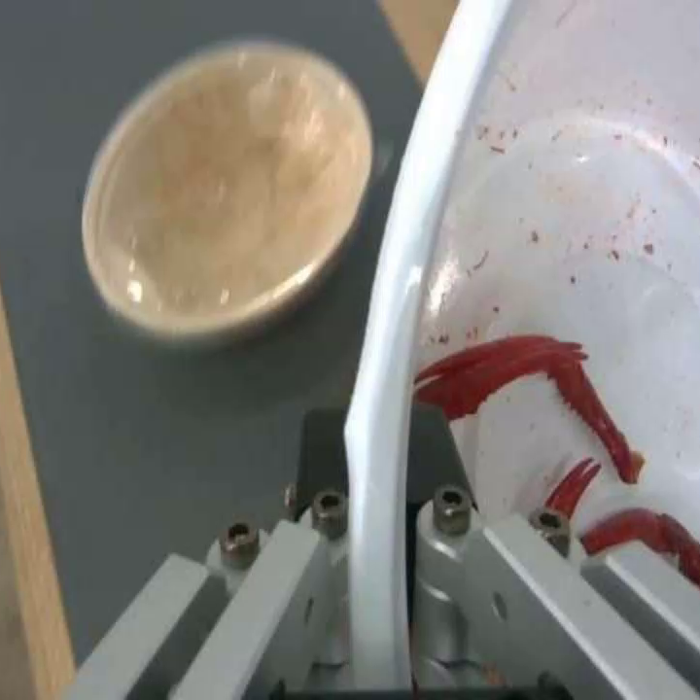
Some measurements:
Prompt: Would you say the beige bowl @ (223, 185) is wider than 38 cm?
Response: no

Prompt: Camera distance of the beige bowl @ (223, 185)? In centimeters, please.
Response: 36.1 cm

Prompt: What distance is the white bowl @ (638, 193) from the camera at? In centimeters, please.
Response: 16.4 cm

